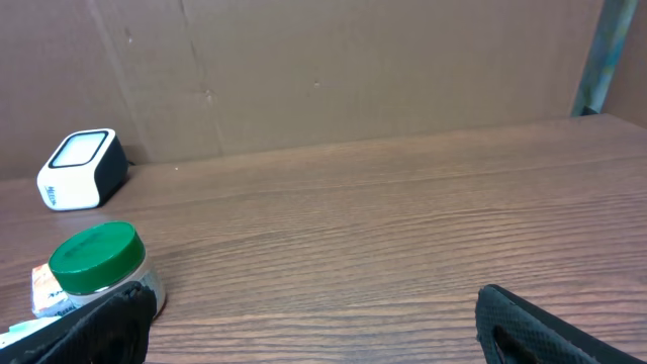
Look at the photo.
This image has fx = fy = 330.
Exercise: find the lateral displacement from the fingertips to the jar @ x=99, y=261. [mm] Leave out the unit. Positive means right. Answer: -176
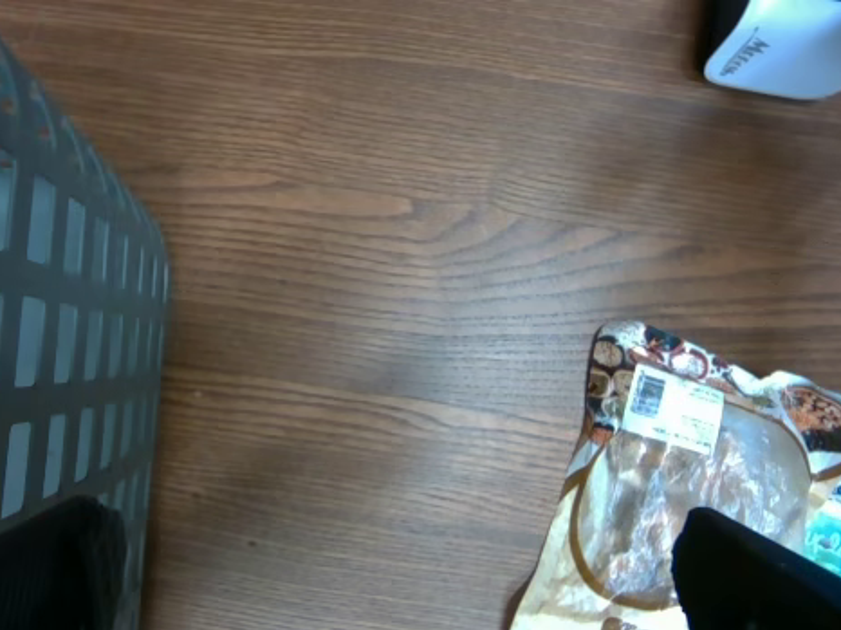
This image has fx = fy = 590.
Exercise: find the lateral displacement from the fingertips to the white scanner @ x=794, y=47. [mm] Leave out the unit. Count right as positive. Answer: 227
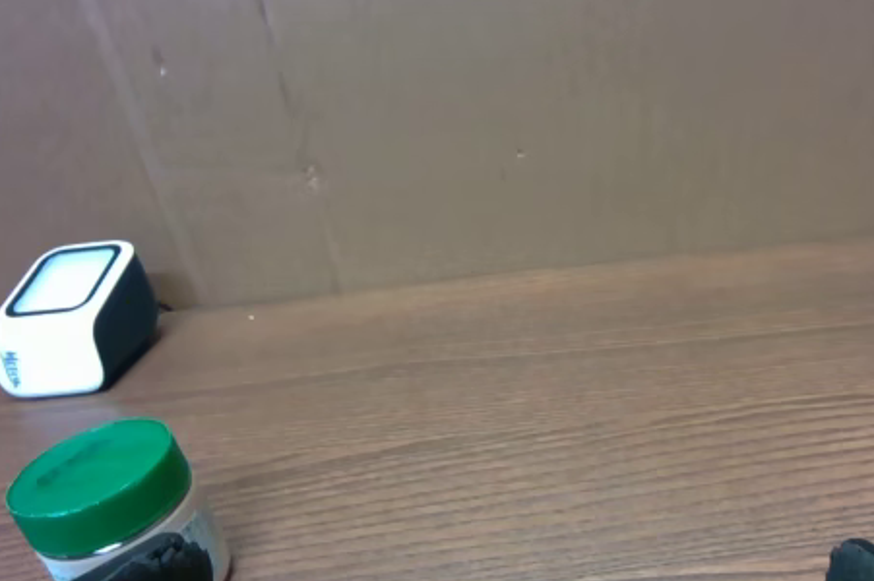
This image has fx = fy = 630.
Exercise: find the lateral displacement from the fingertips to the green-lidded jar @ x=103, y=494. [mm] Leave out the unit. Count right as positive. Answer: -176
